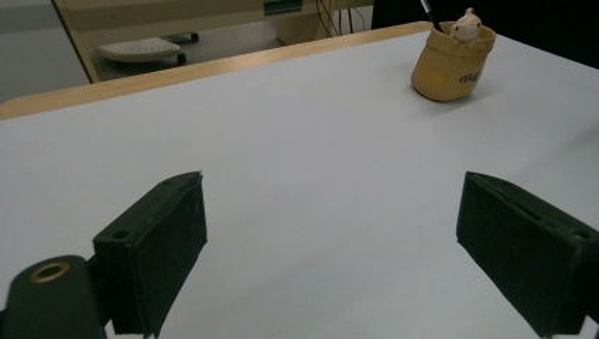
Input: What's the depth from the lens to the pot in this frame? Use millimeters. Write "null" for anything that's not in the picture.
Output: approx. 354 millimetres
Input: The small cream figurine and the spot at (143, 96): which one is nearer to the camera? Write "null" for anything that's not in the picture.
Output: the small cream figurine
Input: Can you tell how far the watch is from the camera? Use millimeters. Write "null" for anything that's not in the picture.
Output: null
